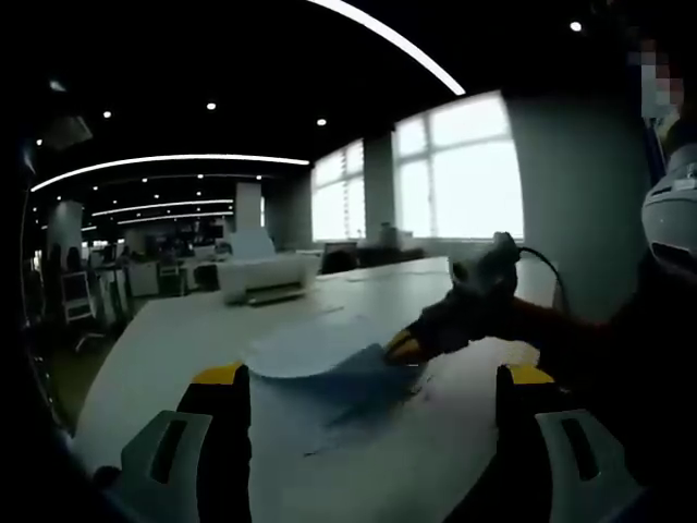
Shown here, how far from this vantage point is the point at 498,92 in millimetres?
1886

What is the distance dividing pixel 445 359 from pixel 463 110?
305.6 centimetres

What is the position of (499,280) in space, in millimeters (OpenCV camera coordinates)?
(148, 21, 229)

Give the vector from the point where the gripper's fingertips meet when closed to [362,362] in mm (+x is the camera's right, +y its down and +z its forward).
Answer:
(-4, 67, 128)

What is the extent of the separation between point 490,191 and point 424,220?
0.99m

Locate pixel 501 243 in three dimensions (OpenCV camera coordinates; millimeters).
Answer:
(150, -21, 226)

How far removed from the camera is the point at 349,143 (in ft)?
12.68

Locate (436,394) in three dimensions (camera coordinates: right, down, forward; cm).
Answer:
(9.7, 18.9, 27.9)

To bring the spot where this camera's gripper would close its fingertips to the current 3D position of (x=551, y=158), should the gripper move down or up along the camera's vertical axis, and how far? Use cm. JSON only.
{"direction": "up", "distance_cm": 113.4}

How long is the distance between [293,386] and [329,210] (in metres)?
4.38

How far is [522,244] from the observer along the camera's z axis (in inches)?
80.72

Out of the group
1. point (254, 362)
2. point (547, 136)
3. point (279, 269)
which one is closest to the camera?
point (254, 362)

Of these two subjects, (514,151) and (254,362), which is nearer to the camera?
(254,362)

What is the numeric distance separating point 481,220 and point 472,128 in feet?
3.88

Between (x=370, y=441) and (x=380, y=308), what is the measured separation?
19.69 inches

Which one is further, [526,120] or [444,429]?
[526,120]

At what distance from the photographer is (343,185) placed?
407.9 centimetres

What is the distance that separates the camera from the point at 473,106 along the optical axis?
2187 mm

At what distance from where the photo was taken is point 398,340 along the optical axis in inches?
10.38

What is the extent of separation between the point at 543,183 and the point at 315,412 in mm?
2625

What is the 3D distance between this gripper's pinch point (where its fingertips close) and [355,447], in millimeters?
167

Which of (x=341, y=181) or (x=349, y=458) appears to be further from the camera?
(x=341, y=181)

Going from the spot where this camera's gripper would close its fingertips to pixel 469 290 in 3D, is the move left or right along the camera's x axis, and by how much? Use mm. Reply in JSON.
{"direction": "right", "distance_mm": 118}

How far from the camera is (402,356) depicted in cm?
24.2

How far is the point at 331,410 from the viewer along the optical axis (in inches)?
10.09

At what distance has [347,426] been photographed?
0.23 meters

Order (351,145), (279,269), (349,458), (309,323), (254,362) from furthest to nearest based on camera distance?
(351,145) > (279,269) > (309,323) > (254,362) > (349,458)
